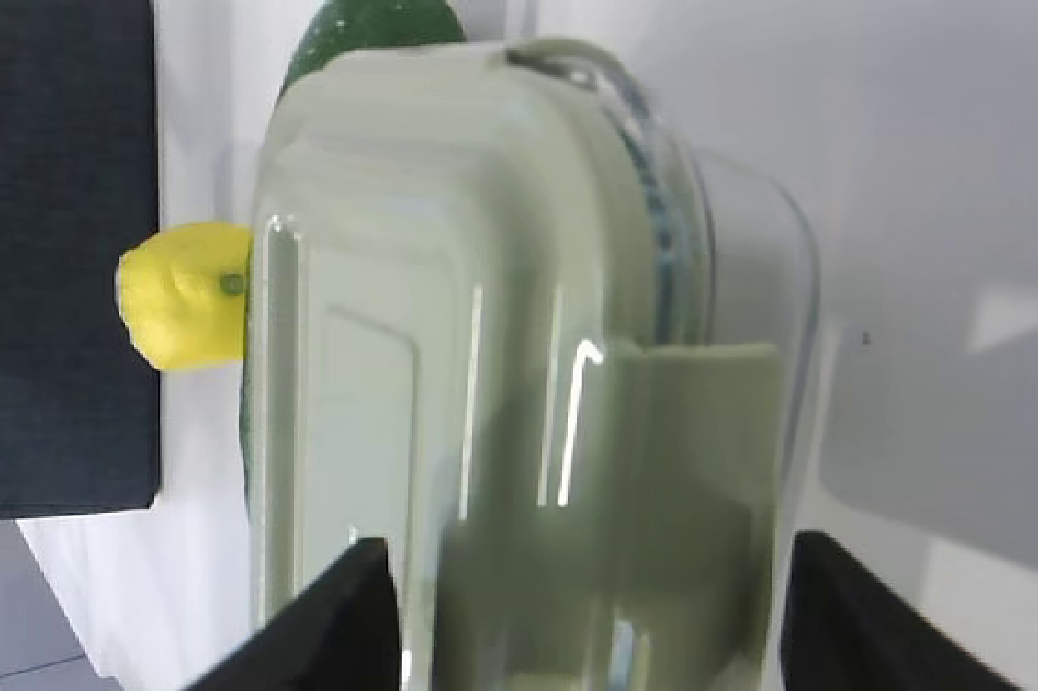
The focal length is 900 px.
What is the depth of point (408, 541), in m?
0.128
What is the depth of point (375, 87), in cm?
12.6
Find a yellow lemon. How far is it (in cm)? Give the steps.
Location: (180, 285)
Edge pixels: (183, 226), (183, 368)
Span in pixels = 368 - 226 = 142 px
True span ≈ 4.4 cm
Distance = focal length · true span / span in pixels = 900 · 4.4 / 142 = 27.9 cm
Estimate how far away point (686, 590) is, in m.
0.108
